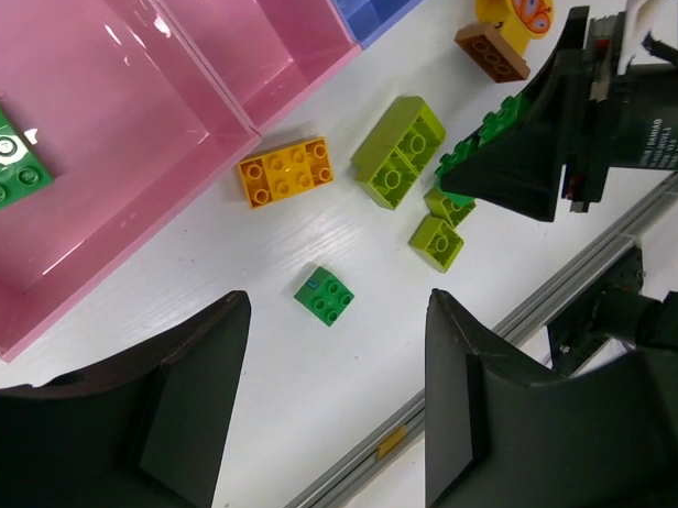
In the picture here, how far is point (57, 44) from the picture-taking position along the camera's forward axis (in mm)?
218

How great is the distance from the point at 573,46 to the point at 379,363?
0.924ft

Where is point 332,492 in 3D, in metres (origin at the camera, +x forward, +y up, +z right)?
(0.403, -0.224, -0.006)

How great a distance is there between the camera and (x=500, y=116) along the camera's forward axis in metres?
0.29

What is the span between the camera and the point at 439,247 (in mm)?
375

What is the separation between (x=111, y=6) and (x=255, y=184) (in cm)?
12.0

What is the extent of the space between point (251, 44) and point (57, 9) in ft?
0.34

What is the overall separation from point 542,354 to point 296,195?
0.38m

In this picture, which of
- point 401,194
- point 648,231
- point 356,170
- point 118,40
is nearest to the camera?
point 118,40

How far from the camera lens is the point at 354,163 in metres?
0.33

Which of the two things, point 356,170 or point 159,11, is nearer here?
point 159,11

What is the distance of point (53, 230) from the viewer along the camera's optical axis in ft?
0.78

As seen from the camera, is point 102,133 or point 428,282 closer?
point 102,133

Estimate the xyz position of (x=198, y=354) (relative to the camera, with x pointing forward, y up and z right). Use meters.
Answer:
(0.103, -0.024, -0.034)

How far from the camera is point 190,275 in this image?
0.938 feet

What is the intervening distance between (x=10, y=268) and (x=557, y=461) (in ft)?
0.89

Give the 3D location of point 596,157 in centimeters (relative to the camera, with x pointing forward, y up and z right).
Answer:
(23.5, 5.3, 14.0)

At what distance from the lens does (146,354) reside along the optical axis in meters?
0.09

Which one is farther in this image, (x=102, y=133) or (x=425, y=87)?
(x=425, y=87)

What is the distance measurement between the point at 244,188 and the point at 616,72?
0.21 metres

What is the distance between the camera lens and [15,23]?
208mm

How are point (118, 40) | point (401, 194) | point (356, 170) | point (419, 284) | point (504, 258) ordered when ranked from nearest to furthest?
point (118, 40) → point (401, 194) → point (356, 170) → point (419, 284) → point (504, 258)

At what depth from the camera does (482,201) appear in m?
0.41
